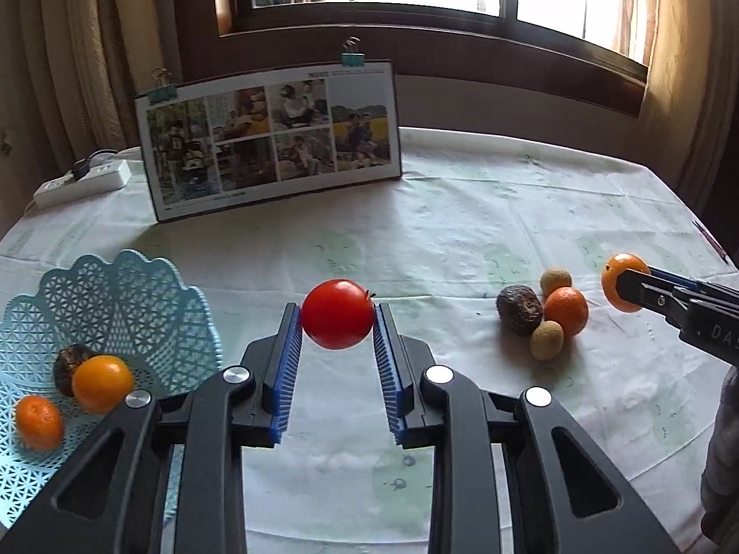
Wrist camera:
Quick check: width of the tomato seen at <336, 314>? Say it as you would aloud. three centimetres
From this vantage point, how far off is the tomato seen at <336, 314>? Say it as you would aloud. eleven centimetres
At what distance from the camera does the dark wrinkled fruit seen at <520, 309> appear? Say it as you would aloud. twenty centimetres
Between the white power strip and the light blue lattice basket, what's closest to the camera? the light blue lattice basket
